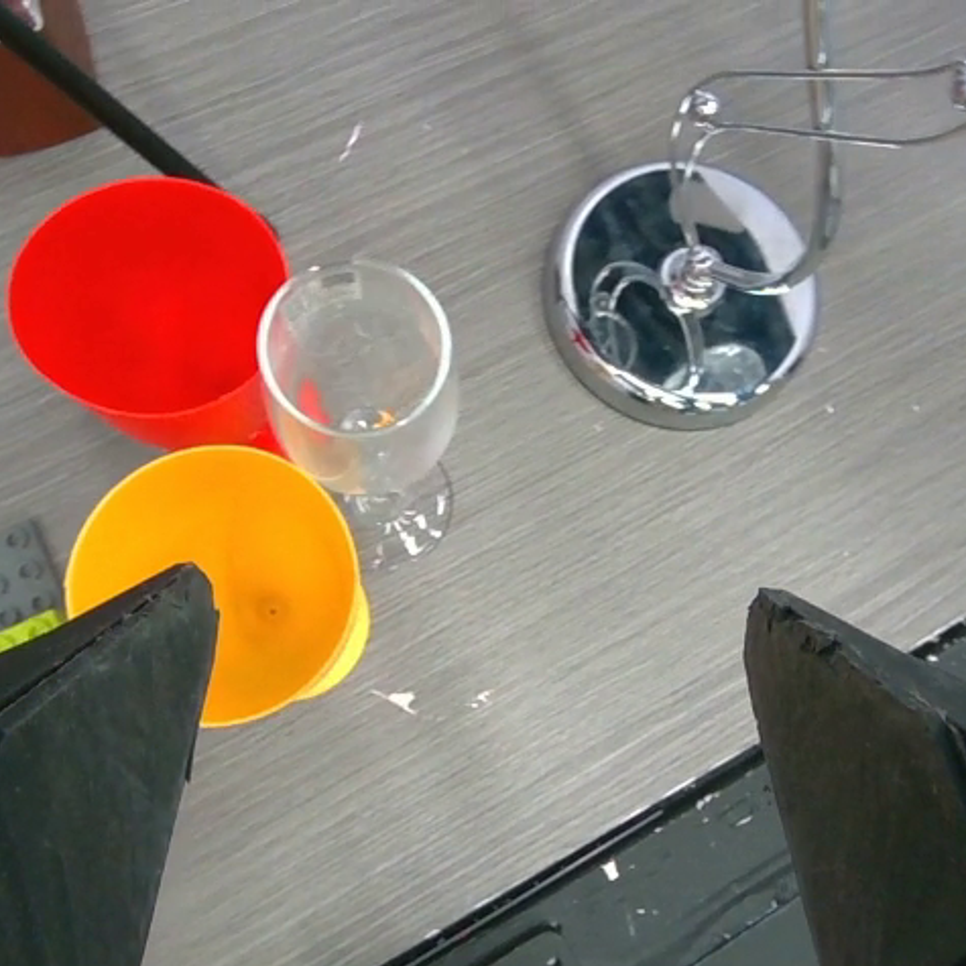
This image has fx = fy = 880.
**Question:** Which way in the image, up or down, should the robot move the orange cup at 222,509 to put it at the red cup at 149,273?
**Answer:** Up

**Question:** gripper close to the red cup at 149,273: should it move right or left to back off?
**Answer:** Right

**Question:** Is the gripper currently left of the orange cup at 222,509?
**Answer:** Nope

